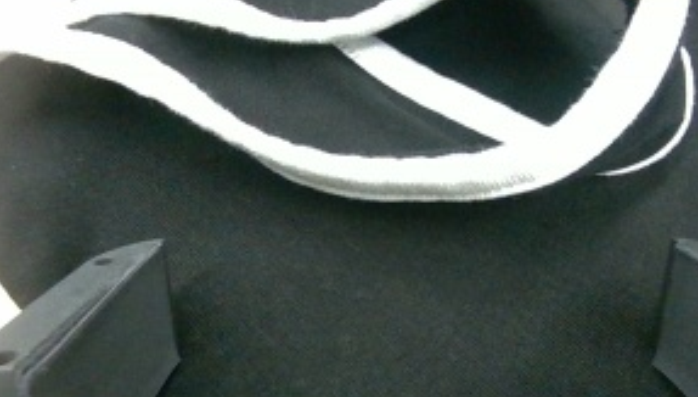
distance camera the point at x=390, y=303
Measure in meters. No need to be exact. Somewhere near 0.09 meters.
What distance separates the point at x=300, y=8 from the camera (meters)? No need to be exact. Depth: 0.13 meters.
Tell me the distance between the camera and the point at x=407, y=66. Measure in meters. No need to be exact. Its depth is about 0.12 meters.
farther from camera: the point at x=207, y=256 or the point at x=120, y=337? The point at x=207, y=256 is deeper.
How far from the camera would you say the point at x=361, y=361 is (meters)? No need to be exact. Depth: 0.09 meters.
